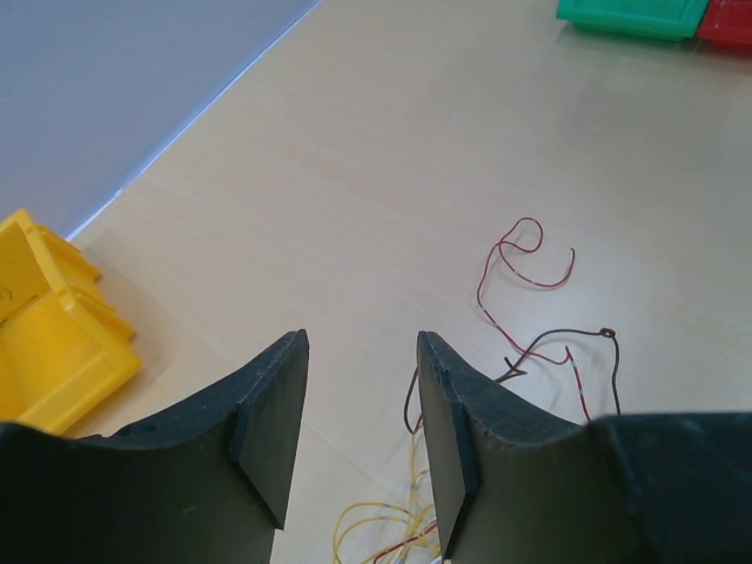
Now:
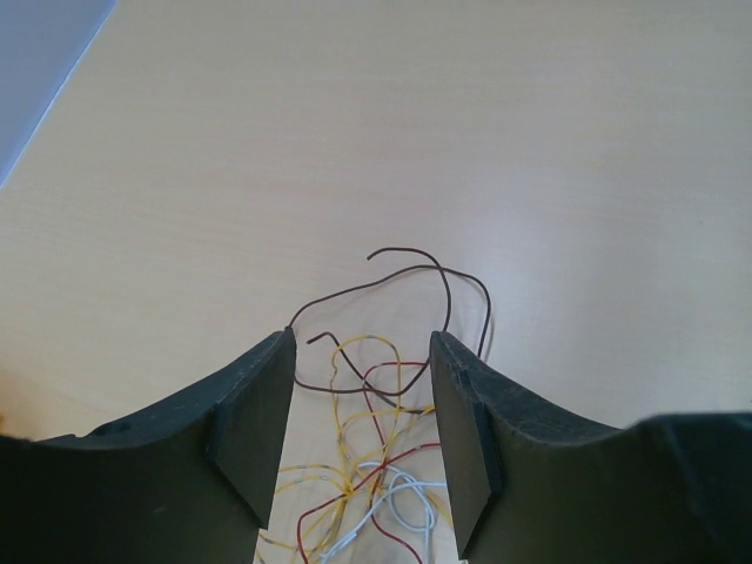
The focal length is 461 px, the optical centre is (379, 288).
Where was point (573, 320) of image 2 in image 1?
hidden
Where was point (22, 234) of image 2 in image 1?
[188, 182]
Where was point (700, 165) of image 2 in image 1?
out of view
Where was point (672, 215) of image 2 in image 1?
out of view
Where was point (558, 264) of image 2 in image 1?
[683, 374]
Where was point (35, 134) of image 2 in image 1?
[220, 98]
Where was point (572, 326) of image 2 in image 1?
hidden
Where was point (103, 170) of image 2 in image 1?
[272, 148]
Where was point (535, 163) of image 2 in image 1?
[683, 271]
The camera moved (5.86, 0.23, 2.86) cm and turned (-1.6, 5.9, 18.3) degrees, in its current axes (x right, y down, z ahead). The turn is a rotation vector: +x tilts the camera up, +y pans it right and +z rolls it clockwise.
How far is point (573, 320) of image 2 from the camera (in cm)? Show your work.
In image 1: hidden, so can't triangulate
Estimated depth ≈ 26.1 cm
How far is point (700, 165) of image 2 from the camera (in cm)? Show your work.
In image 1: out of view, so can't triangulate
Estimated depth ≈ 27.6 cm
